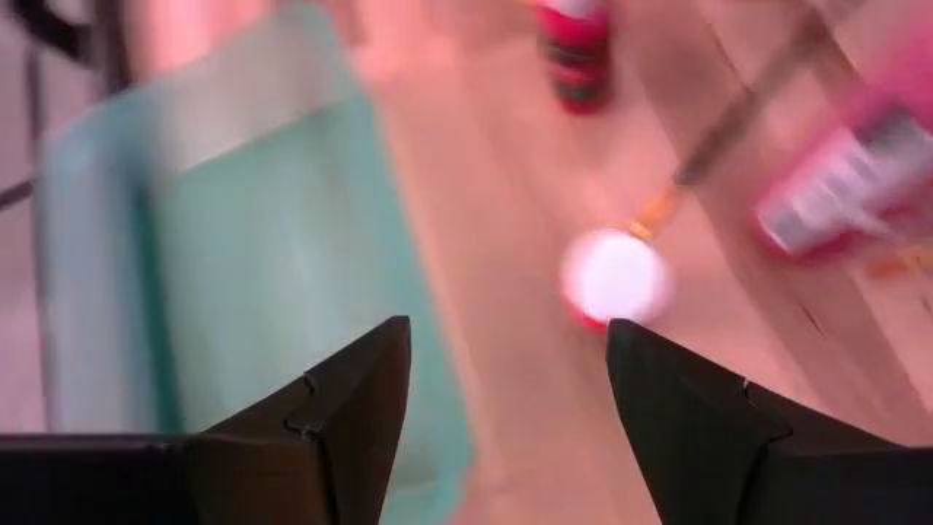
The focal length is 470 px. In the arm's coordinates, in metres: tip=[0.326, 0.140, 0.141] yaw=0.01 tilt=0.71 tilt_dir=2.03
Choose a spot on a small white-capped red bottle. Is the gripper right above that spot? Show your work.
Small white-capped red bottle: at (615, 276)
Where the gripper would land: (588, 376)
Offset right in the picture ≈ 0.022 m
Offset up in the picture ≈ 0.024 m
Picture right, in the arm's axes = (cos(yaw), sin(yaw)) = (cos(0.01), sin(0.01)) = (1.000, 0.010)
Picture up, in the arm's axes = (-sin(yaw), cos(yaw)) = (-0.010, 1.000)
Move = offset right × picture right + offset up × picture up = 0.022 × (1.000, 0.010) + 0.024 × (-0.010, 1.000) = (0.022, 0.024) m
Goal = tip + move = (0.326, 0.140) + (0.022, 0.024) = (0.348, 0.164) m
Distance to move = √(0.022² + 0.024²) = 0.033 m
Lined up (within 0.02 m)? 0.033 ≥ 0.02, so no
